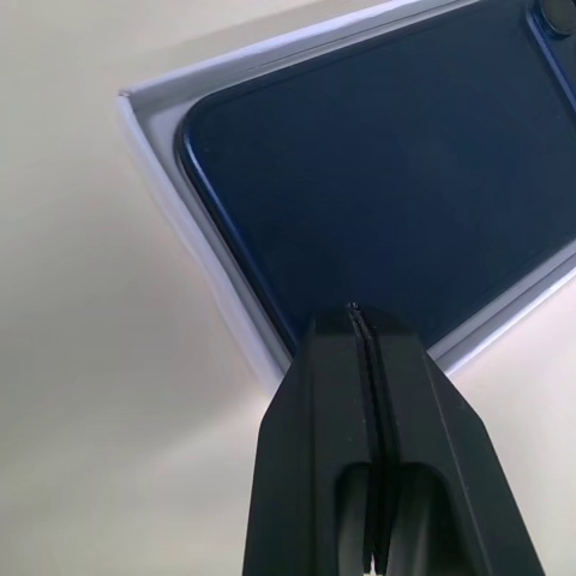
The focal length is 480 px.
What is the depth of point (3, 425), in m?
0.095
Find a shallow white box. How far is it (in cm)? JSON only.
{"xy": [154, 105], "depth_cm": 10.5}
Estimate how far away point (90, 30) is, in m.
0.115
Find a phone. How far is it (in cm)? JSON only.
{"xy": [313, 174], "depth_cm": 10.5}
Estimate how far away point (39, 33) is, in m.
0.111
